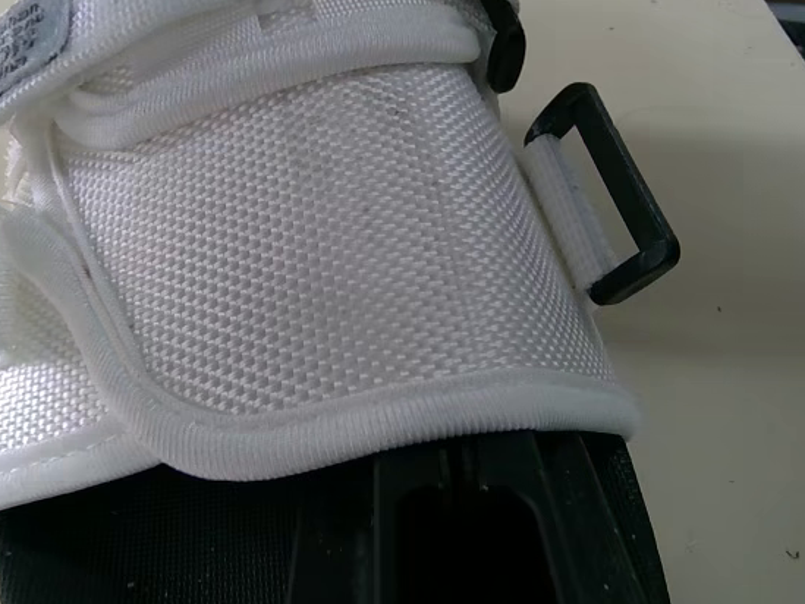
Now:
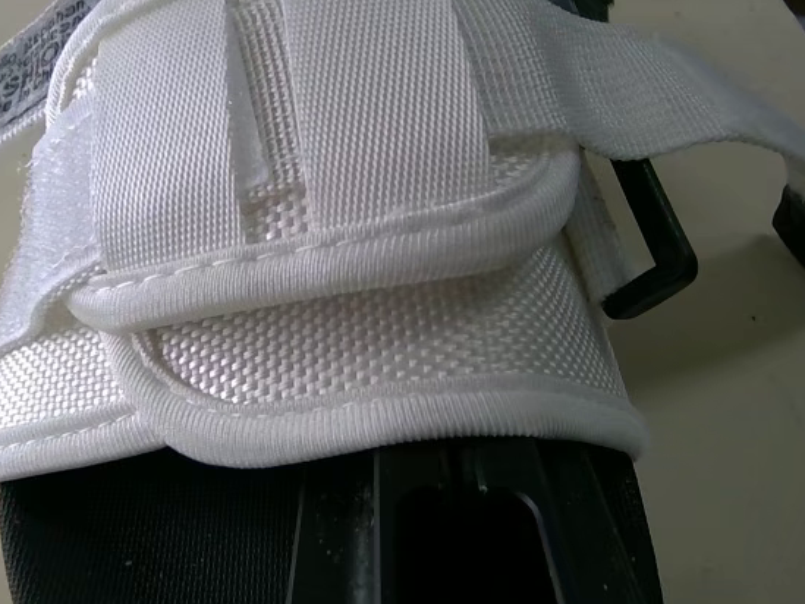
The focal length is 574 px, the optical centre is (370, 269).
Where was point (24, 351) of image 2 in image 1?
[0, 375]
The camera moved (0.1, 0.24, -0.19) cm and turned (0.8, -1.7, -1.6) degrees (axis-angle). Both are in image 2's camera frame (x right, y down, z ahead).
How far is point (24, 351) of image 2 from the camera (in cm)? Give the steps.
Match in image 1: (0, 375)
Lens distortion: small
Corrected for the turn = (0, 375) rotated by (-0.8, 1.7, 1.6) degrees = (20, 371)
Parallax in y = 371 − 351 = 20 px
Pixels from centre = 371 − 269 = 102 px
Depth = (focal length × move down − pixels from centre × move ahead) / parallax = (574 × 0.24 − 102 × (-0.19)) / 20 = (137.76 − (-19.38)) / 20 = 157.14 / 20 = 7.9 cm
